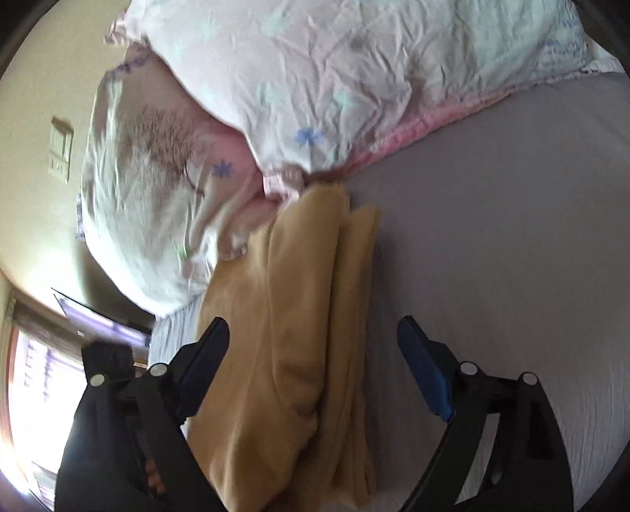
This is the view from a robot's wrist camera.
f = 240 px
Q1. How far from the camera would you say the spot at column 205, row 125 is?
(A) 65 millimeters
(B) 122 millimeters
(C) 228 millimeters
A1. (C) 228 millimeters

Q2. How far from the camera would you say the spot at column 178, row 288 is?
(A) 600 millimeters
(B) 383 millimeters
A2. (B) 383 millimeters

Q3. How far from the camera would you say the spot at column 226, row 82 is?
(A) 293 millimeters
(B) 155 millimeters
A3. (B) 155 millimeters

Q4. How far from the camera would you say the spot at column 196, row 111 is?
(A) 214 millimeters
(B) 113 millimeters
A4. (A) 214 millimeters

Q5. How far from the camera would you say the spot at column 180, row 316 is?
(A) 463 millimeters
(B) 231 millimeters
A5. (A) 463 millimeters

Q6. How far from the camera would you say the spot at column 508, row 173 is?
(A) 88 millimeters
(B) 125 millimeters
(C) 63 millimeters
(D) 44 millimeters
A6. (B) 125 millimeters

